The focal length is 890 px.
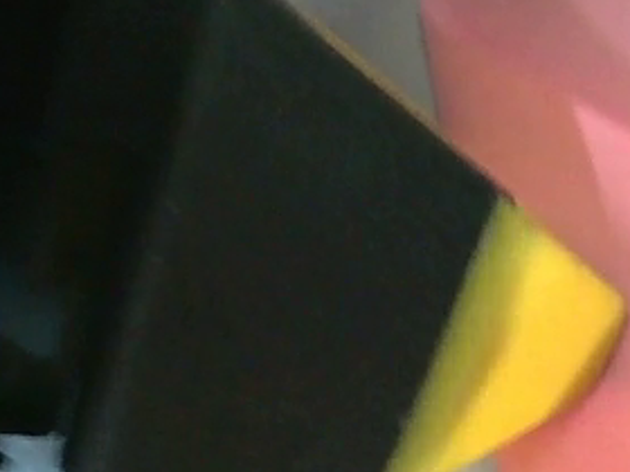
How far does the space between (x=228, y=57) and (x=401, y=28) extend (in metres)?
0.072

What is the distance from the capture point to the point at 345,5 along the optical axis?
0.155 metres

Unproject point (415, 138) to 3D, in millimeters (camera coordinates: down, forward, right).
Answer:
(-9, 85, 9)

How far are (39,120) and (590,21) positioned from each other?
0.251 ft

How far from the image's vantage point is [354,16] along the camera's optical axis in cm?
15.4

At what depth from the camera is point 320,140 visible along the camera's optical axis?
0.084 meters

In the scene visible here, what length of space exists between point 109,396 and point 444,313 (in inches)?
1.38

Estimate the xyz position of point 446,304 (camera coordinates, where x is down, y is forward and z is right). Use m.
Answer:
(0.007, 0.090, 0.013)

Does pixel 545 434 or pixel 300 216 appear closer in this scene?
pixel 300 216

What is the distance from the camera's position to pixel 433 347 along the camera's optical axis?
0.091 m

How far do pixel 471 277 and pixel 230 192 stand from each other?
2.6 cm

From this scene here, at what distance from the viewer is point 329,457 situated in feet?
0.307

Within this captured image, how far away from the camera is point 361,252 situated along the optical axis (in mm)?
87

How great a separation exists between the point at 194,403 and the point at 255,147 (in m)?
0.027

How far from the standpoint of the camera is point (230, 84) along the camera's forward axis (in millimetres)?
81

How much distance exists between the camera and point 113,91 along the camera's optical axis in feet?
0.281

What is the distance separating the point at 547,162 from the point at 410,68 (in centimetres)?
3.0

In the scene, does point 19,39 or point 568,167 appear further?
point 568,167

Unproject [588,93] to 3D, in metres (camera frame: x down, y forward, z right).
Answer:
(-0.019, 0.124, 0.038)

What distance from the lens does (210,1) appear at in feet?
0.261
